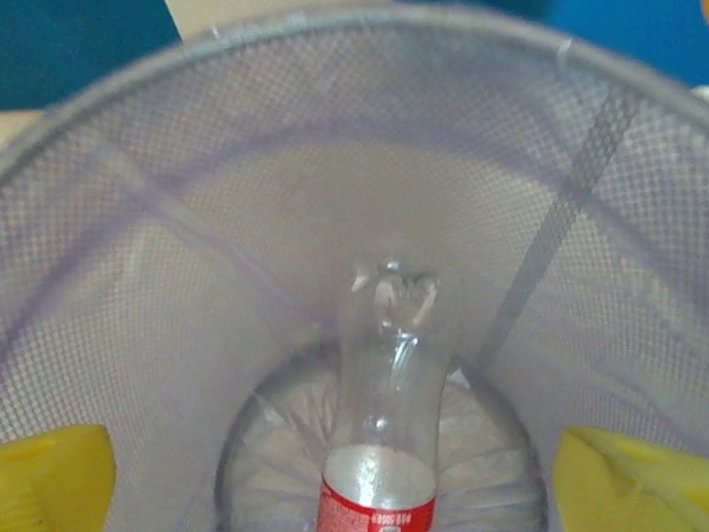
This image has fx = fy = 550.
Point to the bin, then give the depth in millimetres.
163,272, 222 millimeters
